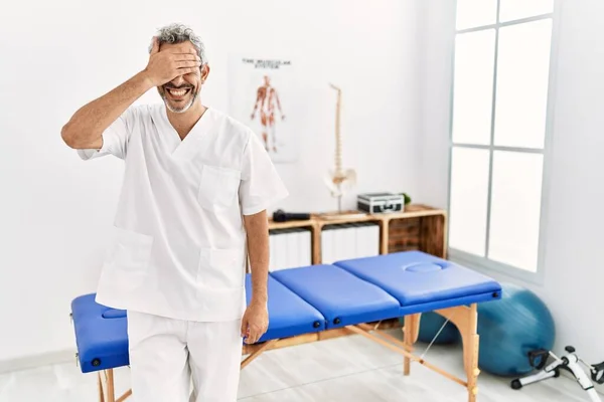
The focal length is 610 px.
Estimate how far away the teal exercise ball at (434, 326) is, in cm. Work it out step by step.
Opposite edges: (418, 334), (459, 334)
Actual span ≈ 23.1 cm
Span in the image = 459 − 418 = 41 px
Depth = focal length × actual span ÷ span in the image = 610 × 23.1 ÷ 41 = 343.7 cm
